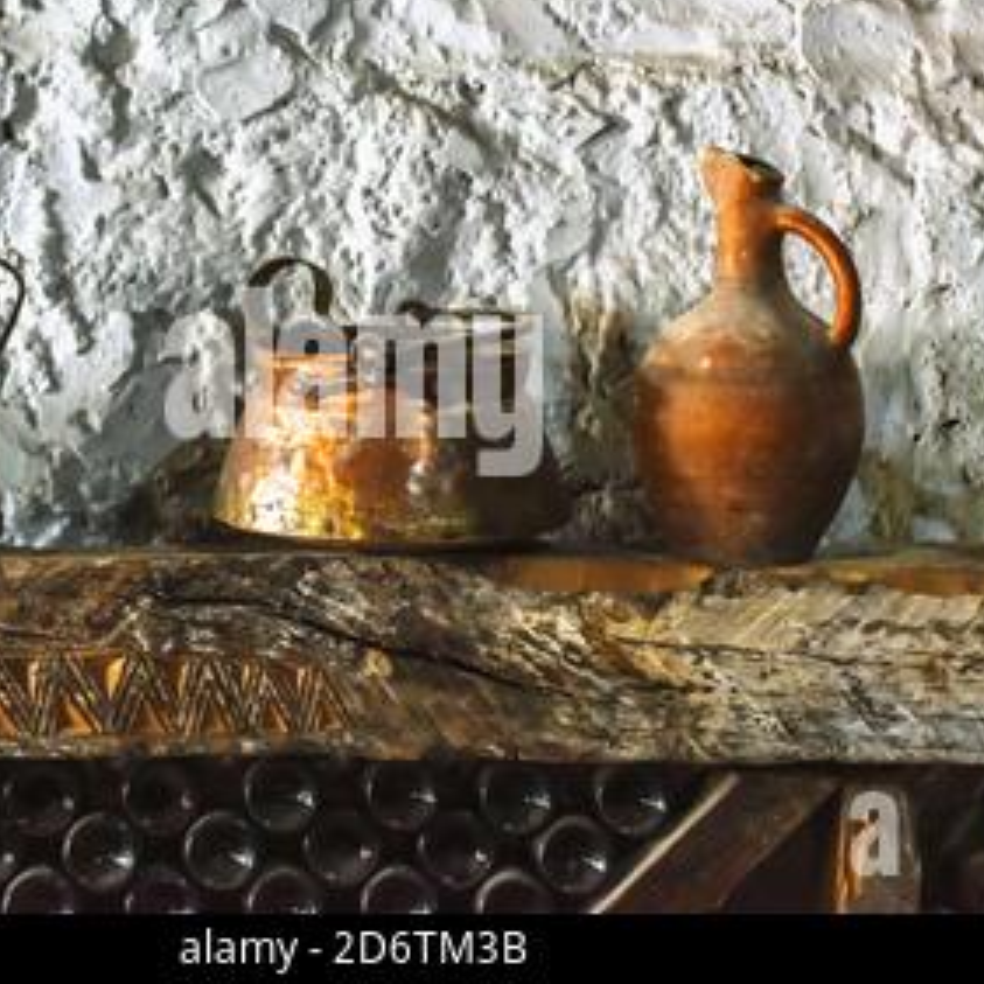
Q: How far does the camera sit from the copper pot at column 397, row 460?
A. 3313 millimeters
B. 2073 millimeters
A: B
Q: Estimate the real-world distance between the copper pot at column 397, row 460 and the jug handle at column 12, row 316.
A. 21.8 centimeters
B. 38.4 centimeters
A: B
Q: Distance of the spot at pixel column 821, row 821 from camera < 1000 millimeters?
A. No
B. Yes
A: A
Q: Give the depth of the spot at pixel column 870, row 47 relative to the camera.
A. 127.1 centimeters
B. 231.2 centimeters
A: B
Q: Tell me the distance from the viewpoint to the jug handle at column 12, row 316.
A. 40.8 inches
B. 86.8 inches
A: B
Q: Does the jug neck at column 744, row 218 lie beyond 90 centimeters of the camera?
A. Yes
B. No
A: A
